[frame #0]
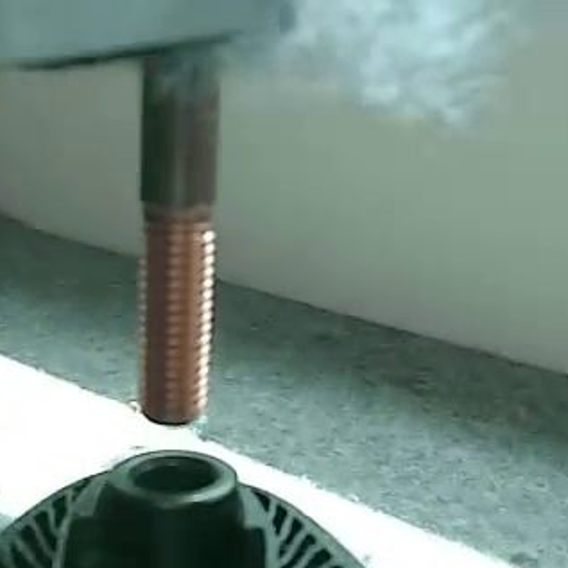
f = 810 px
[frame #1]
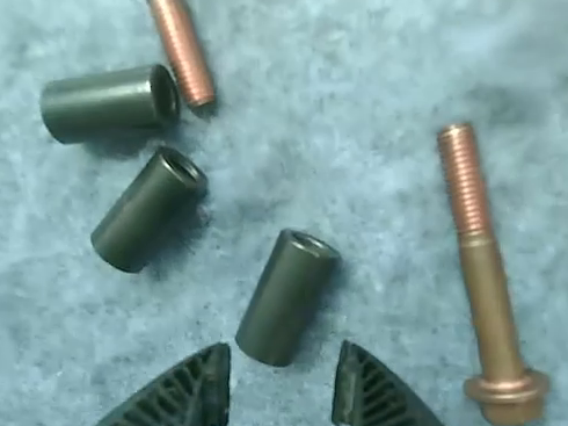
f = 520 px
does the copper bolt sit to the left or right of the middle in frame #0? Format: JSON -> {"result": "left"}
